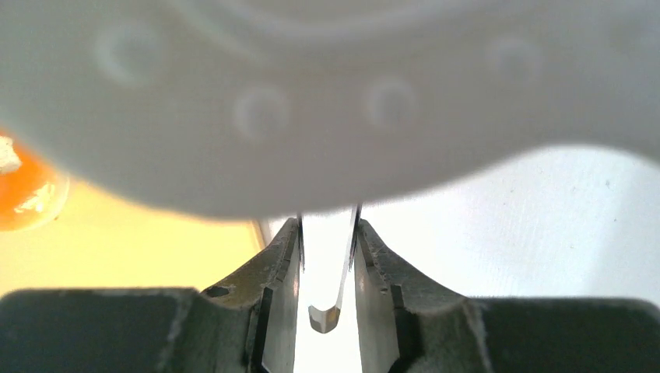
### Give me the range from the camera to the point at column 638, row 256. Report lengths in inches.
The point at column 638, row 256 sits about 7.8 inches away.

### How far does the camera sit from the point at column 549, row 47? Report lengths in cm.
It's 14.3 centimeters away.

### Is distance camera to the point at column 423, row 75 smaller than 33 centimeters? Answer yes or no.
Yes.

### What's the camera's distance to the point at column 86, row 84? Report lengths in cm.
The point at column 86, row 84 sits about 14.3 centimeters away.

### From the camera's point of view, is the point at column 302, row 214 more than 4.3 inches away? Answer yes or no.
Yes.

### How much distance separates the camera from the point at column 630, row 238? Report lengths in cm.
Estimated at 19.2 centimeters.

